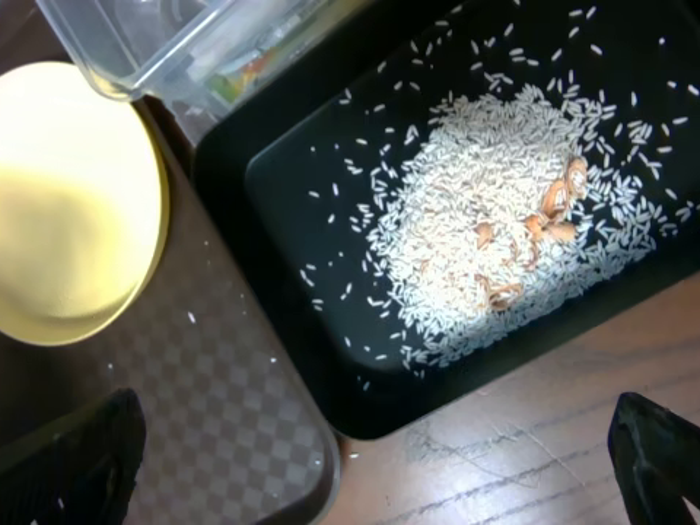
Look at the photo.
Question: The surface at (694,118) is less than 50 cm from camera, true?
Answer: Yes.

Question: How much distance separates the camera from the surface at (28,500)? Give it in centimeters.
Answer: Around 6.9 cm.

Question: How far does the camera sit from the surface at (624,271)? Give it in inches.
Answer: Around 9.1 in.

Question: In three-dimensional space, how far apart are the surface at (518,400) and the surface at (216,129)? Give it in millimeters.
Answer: Around 219 mm.

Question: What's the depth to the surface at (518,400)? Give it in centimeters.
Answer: Around 25.4 cm.

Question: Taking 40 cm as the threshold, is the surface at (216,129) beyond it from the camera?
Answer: No.

